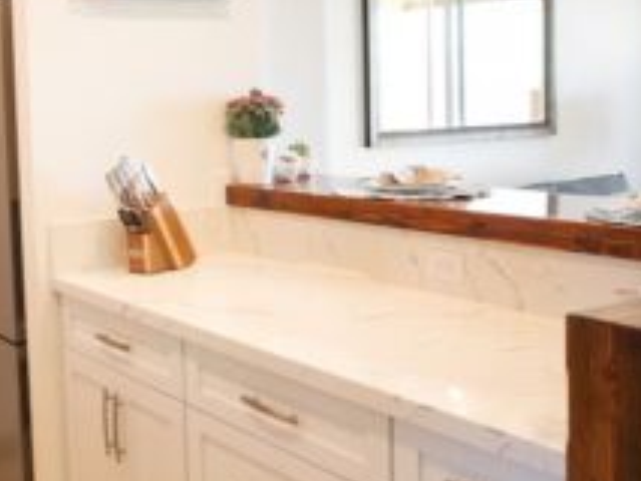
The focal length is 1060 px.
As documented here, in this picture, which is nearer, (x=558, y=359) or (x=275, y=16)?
(x=558, y=359)

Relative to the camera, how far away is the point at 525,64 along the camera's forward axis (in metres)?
5.77

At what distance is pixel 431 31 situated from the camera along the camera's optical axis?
531cm

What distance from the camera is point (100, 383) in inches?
112

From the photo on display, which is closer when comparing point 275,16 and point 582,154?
point 275,16

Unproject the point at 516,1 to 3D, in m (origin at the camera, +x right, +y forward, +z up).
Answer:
(1.01, 5.72, 1.26)

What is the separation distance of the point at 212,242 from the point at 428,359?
1.43 meters

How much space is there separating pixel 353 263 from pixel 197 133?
73 cm

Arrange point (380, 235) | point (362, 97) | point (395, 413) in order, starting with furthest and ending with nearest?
point (362, 97) > point (380, 235) > point (395, 413)

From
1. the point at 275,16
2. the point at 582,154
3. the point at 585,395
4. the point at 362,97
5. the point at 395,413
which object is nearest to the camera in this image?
the point at 585,395

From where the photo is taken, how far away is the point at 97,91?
3.09 metres

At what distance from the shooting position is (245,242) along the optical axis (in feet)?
10.8

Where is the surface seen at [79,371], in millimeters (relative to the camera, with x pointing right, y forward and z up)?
(-683, 2961, -372)

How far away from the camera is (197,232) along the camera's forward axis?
3.31 metres

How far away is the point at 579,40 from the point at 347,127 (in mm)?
1758

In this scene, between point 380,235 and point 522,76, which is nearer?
point 380,235

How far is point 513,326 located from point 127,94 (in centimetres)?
142

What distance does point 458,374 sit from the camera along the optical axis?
6.35 feet

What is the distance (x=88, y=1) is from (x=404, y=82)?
2.45m

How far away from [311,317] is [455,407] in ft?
2.33

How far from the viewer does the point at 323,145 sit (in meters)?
3.88

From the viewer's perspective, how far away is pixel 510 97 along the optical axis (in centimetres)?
572

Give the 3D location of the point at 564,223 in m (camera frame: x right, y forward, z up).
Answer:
(0.50, 2.31, 0.04)
